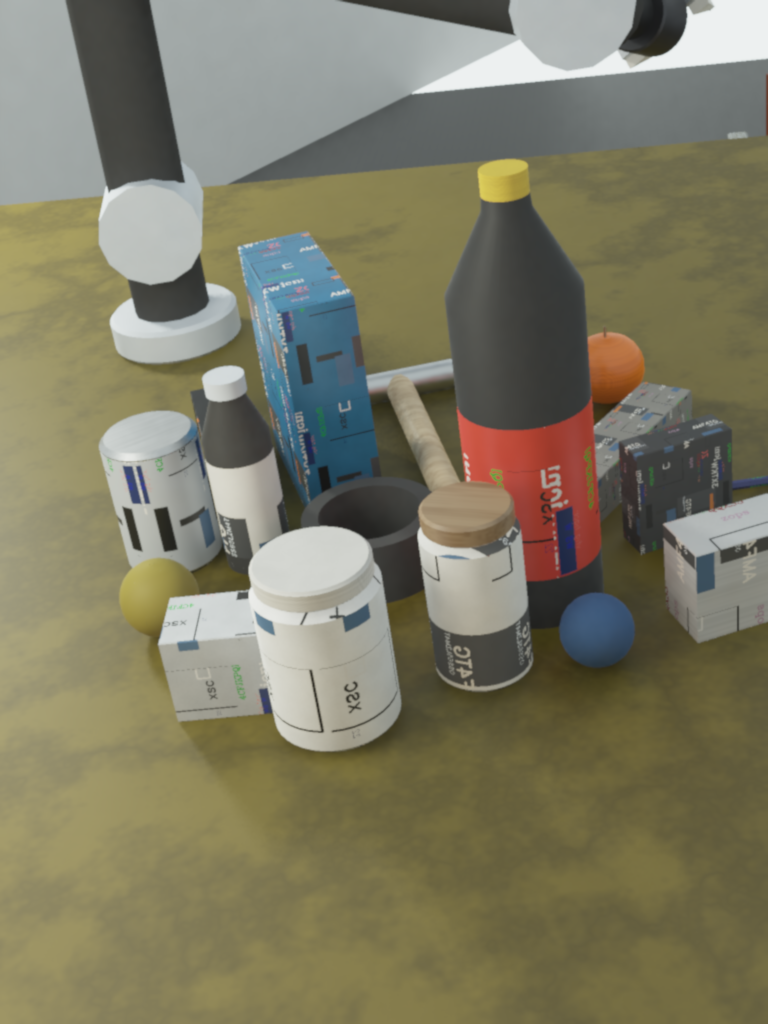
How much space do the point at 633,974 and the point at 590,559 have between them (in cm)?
32.2

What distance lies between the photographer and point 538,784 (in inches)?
34.39

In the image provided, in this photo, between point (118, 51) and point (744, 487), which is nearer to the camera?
point (744, 487)

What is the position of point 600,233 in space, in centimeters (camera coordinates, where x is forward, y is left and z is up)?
(161.4, -23.8, 30.6)

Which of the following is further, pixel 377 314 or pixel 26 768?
pixel 377 314

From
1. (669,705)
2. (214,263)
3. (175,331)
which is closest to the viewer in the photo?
(669,705)

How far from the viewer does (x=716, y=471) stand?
1.054 metres

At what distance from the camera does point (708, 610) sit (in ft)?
3.142

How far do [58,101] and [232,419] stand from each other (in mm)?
3464

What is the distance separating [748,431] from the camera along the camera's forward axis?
1.200m

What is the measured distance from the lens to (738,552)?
94.3cm

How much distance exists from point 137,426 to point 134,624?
0.525 ft

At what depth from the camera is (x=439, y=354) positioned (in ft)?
4.601

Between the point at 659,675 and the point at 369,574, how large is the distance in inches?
8.22

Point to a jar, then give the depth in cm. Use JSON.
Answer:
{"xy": [324, 638], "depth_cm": 87.1}

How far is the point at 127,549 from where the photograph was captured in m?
1.126

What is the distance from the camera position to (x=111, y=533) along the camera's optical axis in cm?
119.3

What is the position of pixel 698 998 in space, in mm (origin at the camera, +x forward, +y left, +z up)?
(727, -156, -241)
